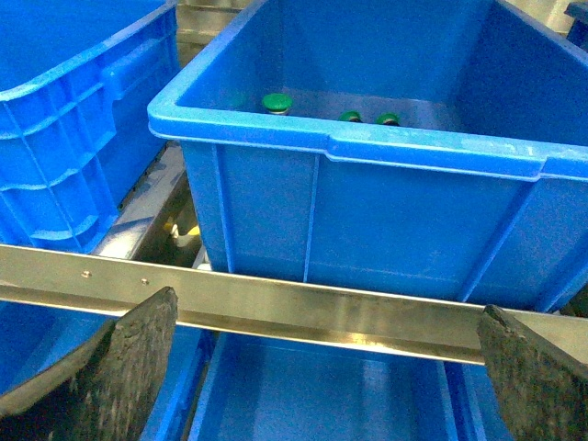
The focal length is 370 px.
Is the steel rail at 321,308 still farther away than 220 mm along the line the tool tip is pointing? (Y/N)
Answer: N
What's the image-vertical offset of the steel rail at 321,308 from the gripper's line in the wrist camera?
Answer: down: 139 mm
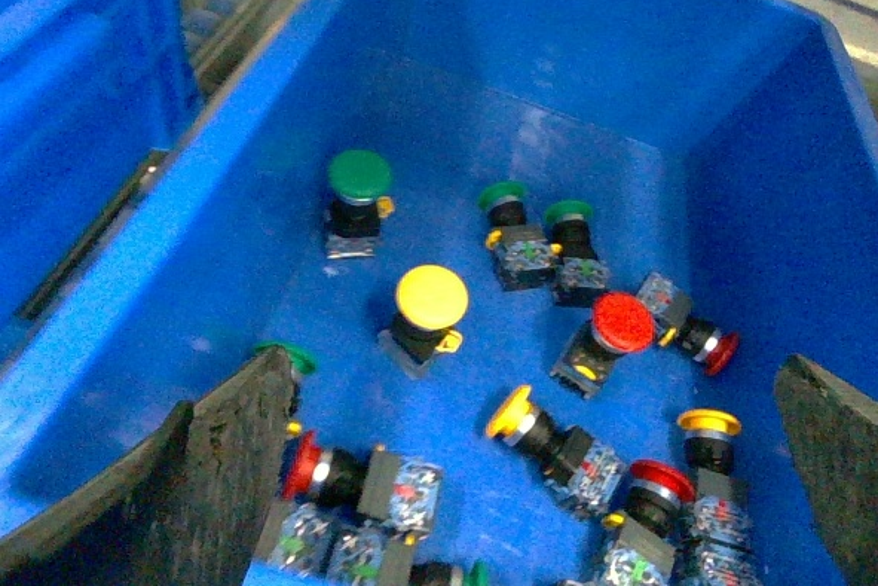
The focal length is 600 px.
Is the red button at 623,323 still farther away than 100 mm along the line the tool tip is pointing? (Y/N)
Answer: Y
